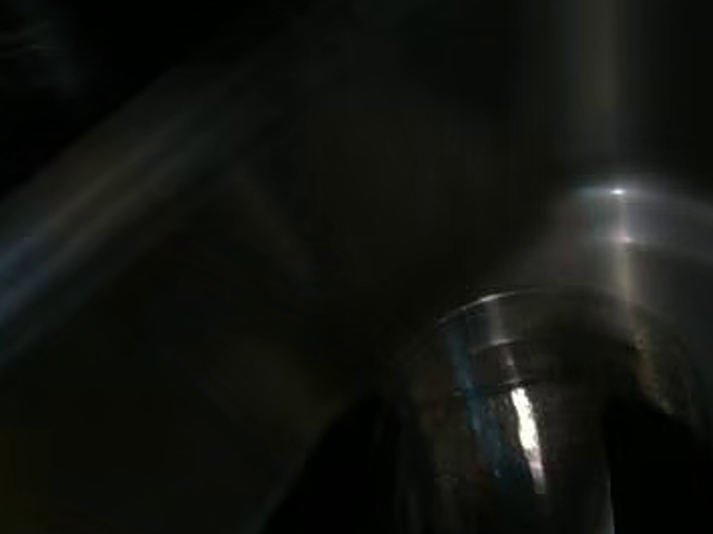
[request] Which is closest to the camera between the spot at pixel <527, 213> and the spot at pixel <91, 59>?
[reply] The spot at pixel <91, 59>
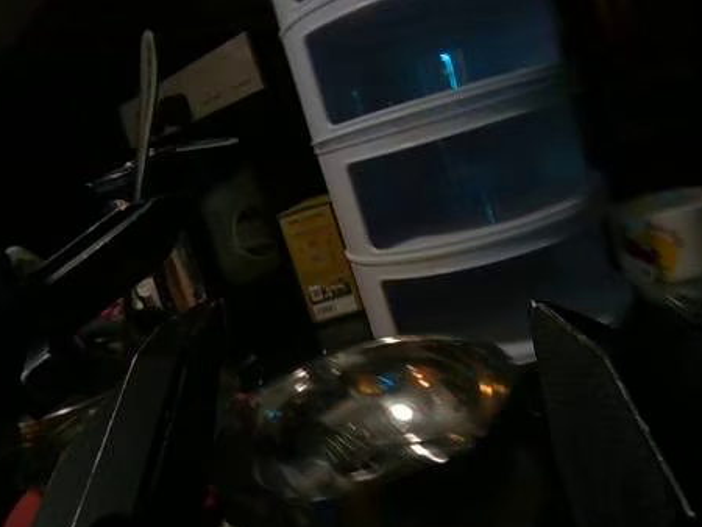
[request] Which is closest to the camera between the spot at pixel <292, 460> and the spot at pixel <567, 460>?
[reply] The spot at pixel <567, 460>
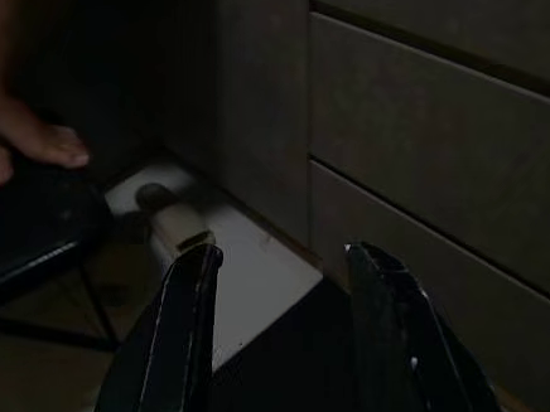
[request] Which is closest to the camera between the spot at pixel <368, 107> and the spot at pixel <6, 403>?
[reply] The spot at pixel <368, 107>
